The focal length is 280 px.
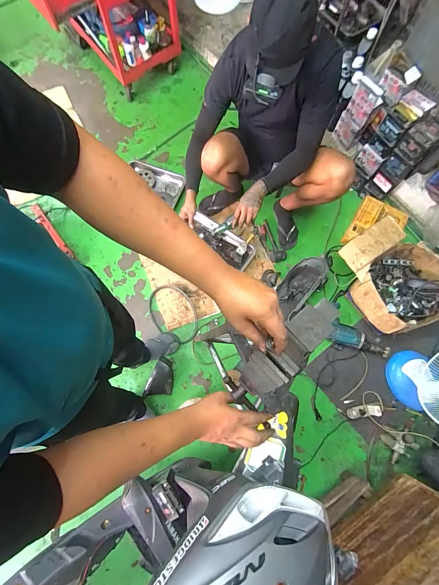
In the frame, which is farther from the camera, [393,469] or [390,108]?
[390,108]

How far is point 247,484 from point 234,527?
0.103 m

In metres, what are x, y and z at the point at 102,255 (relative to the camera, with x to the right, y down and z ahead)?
(-0.633, -0.181, 1.489)

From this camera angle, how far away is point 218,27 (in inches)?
76.49

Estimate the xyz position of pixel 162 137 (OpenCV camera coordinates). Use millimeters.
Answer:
(-347, -895, 1743)

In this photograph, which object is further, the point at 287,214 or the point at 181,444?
the point at 287,214

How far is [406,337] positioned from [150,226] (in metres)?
1.495

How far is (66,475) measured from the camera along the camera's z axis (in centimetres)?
32.3

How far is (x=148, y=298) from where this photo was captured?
1396mm

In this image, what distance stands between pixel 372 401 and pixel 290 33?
1323 mm

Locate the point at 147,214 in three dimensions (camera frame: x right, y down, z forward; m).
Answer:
(-0.091, -0.092, 0.352)

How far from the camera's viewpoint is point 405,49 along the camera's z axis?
1.290 meters

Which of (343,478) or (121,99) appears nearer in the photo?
(343,478)

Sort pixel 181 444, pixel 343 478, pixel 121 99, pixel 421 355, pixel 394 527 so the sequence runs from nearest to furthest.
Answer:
1. pixel 181 444
2. pixel 394 527
3. pixel 343 478
4. pixel 421 355
5. pixel 121 99

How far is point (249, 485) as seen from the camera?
58.6 centimetres

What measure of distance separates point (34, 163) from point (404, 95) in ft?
5.183

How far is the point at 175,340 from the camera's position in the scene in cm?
128.9

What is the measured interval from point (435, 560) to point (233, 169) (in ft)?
4.506

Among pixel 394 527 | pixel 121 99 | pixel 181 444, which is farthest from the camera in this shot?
pixel 121 99

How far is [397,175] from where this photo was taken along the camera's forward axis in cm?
142.8

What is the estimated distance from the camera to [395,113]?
1334 millimetres

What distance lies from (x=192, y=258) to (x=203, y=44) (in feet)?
7.067

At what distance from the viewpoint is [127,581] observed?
36.13 inches
